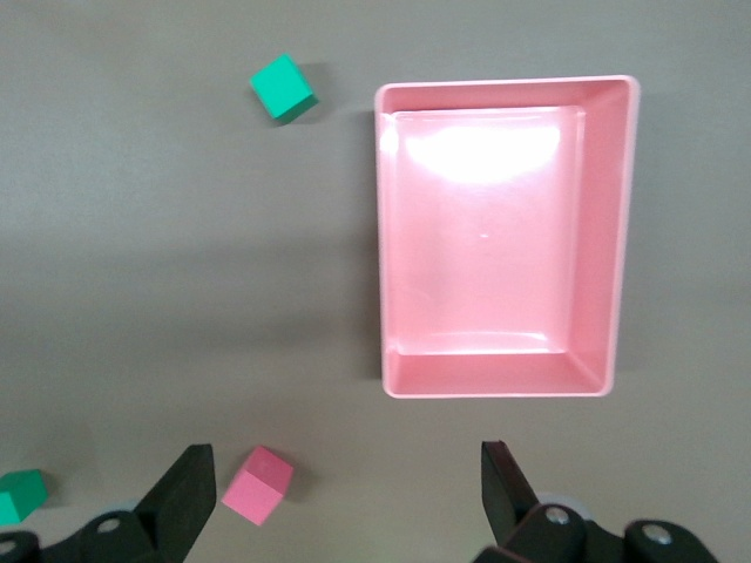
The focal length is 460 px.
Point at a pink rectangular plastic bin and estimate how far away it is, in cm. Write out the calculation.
Position in the image: (505, 175)
Endpoints: (506, 81), (514, 395)
Size in pixels = sqrt((514 - 506)**2 + (395 - 81)**2) = 314 px
Real size ~ 33.0 cm
Depth = focal length * real size / size in pixels = 460 * 33.0 / 314 = 48.3 cm
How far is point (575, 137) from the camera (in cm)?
52.1
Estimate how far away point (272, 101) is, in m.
0.49
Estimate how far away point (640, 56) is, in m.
0.50
